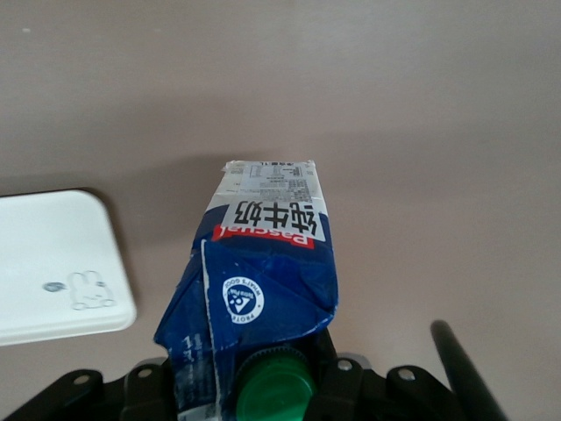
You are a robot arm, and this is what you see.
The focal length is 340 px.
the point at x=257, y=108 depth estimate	0.407 metres
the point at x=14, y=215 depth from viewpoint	0.424 metres
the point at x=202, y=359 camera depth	0.110 metres
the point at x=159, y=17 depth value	0.361 metres
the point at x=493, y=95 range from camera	0.427 metres
